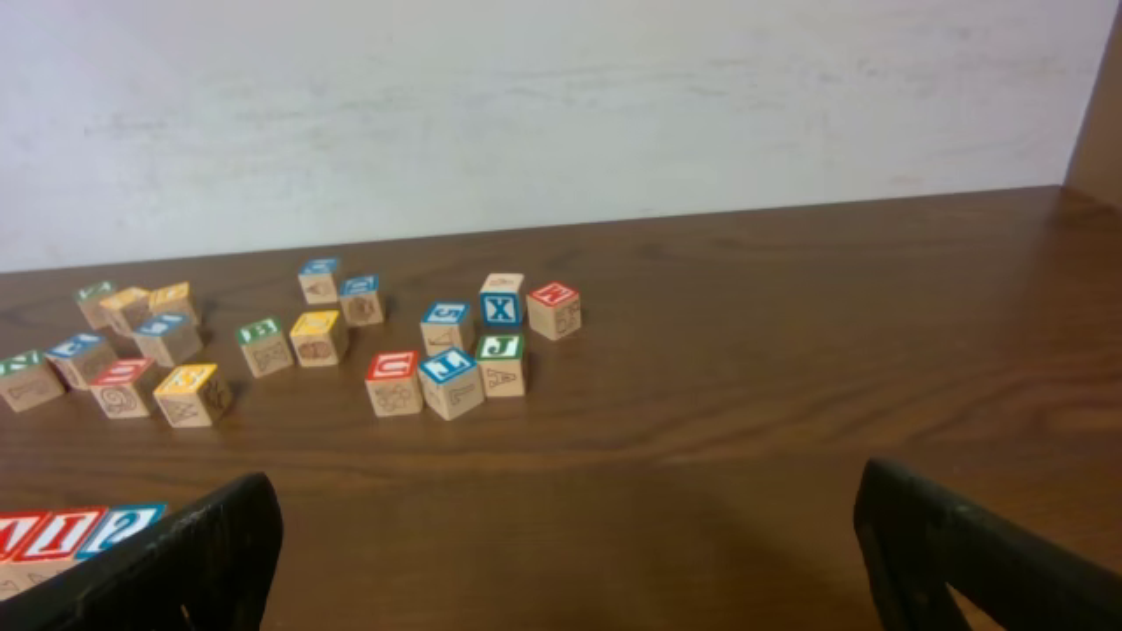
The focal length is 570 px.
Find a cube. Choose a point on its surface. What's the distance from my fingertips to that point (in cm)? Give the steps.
Where the fingertips would meet: at (554, 521), depth: about 9.5 cm
Cube: at (449, 370), depth: about 35.6 cm
Forward = object depth - fingertip depth = 35.6 - 9.5 = 26.1 cm
Right of the fingertips: about -6.6 cm
Down from the fingertips: about 0.1 cm
Total distance = sqrt(forward^2 + right^2 + down^2) = sqrt(26.1^2 + (-6.6)^2 + 0.1^2) = 26.9 cm
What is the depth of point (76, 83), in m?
0.533
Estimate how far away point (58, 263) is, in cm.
62.5
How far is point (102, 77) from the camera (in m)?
0.531
